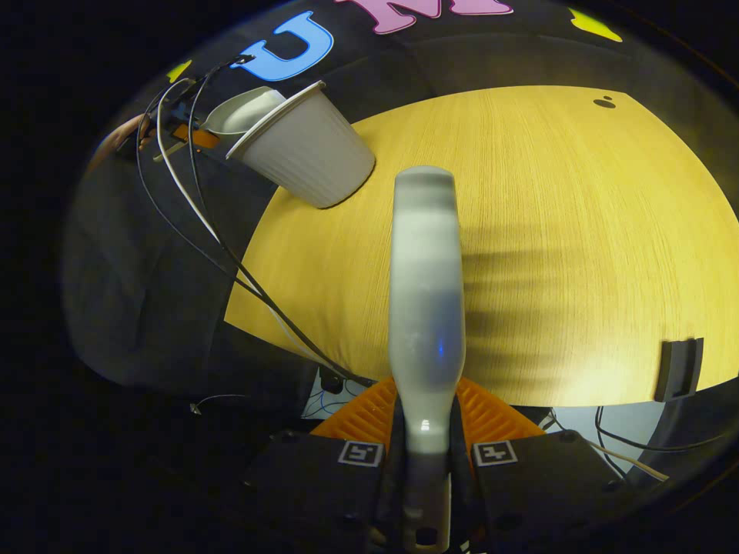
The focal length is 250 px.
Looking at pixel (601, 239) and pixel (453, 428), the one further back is pixel (601, 239).
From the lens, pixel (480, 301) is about 24.5 cm away.
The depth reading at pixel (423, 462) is 7.3 cm.
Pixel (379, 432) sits 8.2 cm from the camera.
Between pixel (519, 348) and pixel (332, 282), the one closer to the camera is pixel (519, 348).
